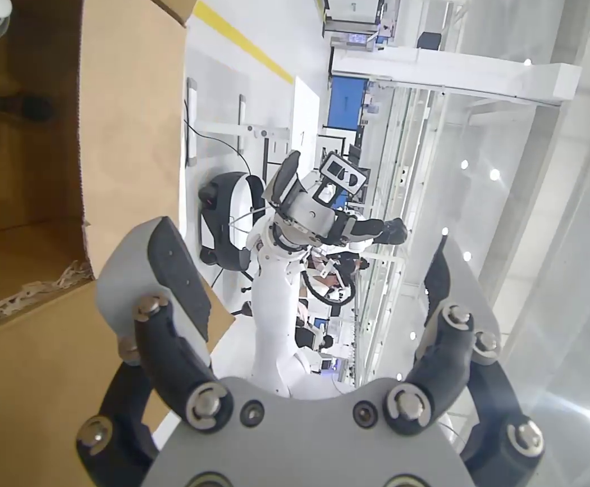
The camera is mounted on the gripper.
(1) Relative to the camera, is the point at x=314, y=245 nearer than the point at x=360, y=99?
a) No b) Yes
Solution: b
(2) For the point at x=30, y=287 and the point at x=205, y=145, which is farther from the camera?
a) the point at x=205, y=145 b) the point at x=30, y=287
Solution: a
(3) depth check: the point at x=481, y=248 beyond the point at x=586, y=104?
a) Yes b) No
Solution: a
